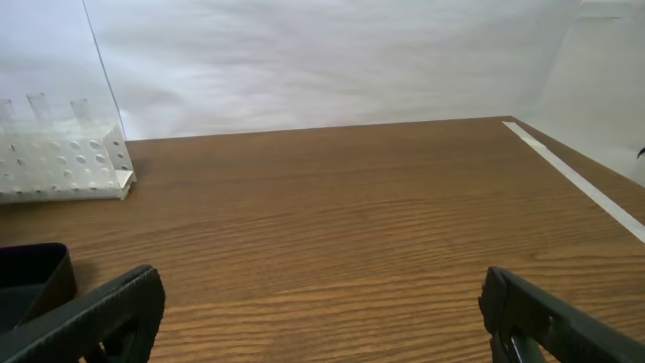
| the surface at (37,140) camera depth | 0.384 metres |
| the surface at (346,273) depth estimate | 0.330 metres |
| the surface at (466,122)/the surface at (34,233) farther from lens | the surface at (466,122) |
